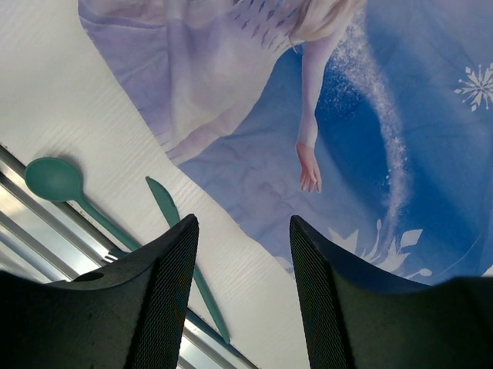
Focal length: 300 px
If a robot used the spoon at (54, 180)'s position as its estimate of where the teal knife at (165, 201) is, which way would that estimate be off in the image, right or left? left
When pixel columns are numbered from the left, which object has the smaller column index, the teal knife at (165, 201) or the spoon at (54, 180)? the spoon
